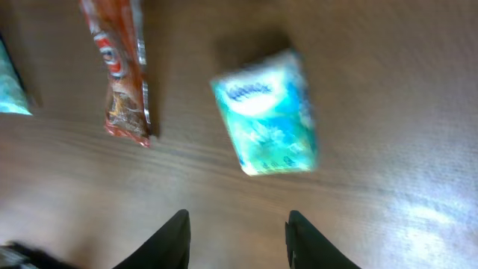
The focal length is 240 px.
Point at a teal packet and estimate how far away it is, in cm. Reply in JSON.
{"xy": [261, 98], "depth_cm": 14.8}
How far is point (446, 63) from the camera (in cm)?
13.1
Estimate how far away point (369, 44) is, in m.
0.142
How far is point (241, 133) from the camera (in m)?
0.164
